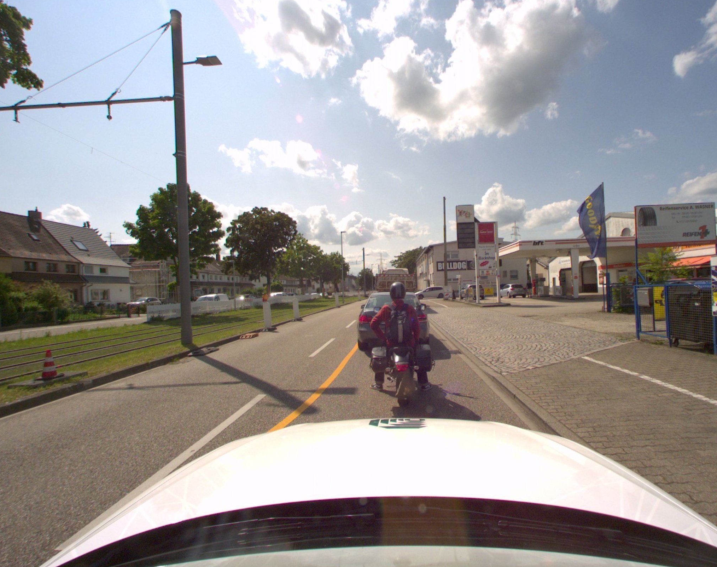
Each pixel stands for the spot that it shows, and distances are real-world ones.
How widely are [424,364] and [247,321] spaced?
18.5m

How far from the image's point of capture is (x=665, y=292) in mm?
6655

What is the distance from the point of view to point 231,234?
43150 mm

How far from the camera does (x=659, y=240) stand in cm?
755

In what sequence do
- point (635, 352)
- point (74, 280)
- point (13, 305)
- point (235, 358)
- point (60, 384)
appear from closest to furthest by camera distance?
point (635, 352)
point (60, 384)
point (235, 358)
point (13, 305)
point (74, 280)

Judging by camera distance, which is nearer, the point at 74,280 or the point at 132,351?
the point at 132,351

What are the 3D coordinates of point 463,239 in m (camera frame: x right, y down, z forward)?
(7.91, -3.26, 24.84)

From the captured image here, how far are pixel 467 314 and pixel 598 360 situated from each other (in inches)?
453

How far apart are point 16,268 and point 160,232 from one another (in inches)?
770

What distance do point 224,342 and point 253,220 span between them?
108 ft

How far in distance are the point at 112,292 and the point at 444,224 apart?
3941 centimetres

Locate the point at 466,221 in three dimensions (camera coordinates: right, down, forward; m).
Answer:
(8.12, -4.57, 24.83)

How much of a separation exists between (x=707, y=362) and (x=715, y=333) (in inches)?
38.1

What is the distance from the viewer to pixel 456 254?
48.6 m

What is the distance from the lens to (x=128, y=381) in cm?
715

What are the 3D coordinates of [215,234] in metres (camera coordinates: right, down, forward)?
(-10.52, -3.65, 27.04)

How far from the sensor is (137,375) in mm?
7540

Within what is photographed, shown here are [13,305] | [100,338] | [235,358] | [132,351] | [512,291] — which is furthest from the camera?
[512,291]

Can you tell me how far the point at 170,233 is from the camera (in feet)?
83.0

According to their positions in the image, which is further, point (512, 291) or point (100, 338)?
point (512, 291)

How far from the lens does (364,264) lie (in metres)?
70.5

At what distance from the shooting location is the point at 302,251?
57.2m
